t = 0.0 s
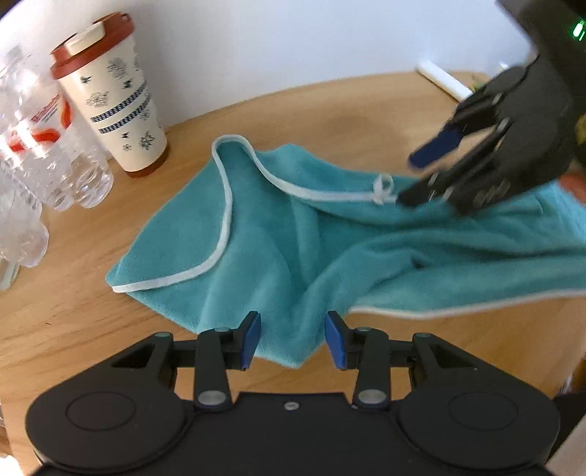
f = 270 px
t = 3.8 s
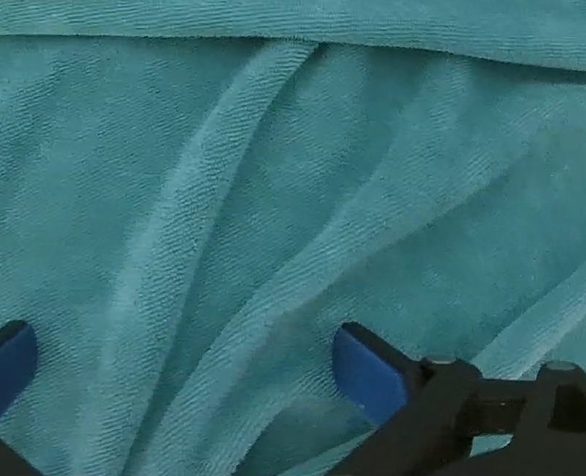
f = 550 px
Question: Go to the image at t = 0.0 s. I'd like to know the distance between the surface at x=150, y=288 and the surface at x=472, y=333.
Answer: Just about 28.6 centimetres.

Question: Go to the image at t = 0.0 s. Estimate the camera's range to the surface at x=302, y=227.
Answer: 22.4 centimetres, roughly.

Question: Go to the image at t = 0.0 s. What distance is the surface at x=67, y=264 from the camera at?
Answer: It's roughly 24.4 centimetres from the lens.

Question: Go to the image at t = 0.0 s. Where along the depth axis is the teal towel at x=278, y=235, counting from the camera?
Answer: Maybe 22.4 centimetres.

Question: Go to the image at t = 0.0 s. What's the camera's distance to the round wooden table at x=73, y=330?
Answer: Close to 21.2 centimetres.

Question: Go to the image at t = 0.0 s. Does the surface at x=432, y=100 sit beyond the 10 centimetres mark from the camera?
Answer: Yes

